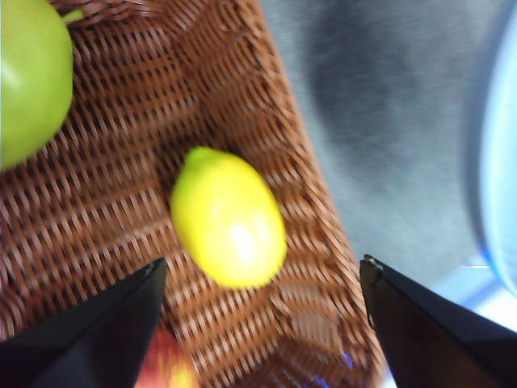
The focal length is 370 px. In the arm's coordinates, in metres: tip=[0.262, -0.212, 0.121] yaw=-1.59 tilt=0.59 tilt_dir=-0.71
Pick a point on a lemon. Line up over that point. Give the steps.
Lemon: at (228, 219)
Spot straight below the gripper: (222, 257)
Offset right in the picture ≈ 0.002 m
Offset up in the picture ≈ 0.018 m
Picture right, in the arm's axes = (cos(yaw), sin(yaw)) = (cos(-1.59), sin(-1.59)) = (-0.019, -1.000)
Picture up, in the arm's axes = (-sin(yaw), cos(yaw)) = (1.000, -0.019)
Move = offset right · picture right + offset up · picture up = 0.002 · (-0.019, -1.000) + 0.018 · (1.000, -0.019) = (0.018, -0.002) m
New position = tip + move = (0.262, -0.212) + (0.018, -0.002) = (0.280, -0.214) m
Length of the move = √(0.018² + (-0.002)²) = 0.018 m
Lined up before the move (within 0.02 m)? 0.018 < 0.02, so yes
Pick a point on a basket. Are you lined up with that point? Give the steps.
Basket: at (122, 162)
Spot straight below the gripper: (222, 257)
Offset right in the picture ≈ -0.046 m
Offset up in the picture ≈ 0.052 m
Picture right, in the arm's axes = (cos(yaw), sin(yaw)) = (cos(-1.59), sin(-1.59)) = (-0.019, -1.000)
Picture up, in the arm's axes = (-sin(yaw), cos(yaw)) = (1.000, -0.019)
Move = offset right · picture right + offset up · picture up = -0.046 · (-0.019, -1.000) + 0.052 · (1.000, -0.019) = (0.053, 0.045) m
New position = tip + move = (0.262, -0.212) + (0.053, 0.045) = (0.315, -0.167) m
Length of the move = √(0.053² + 0.045²) = 0.070 m
Lined up (within 0.02 m)? 0.070 ≥ 0.02, so no
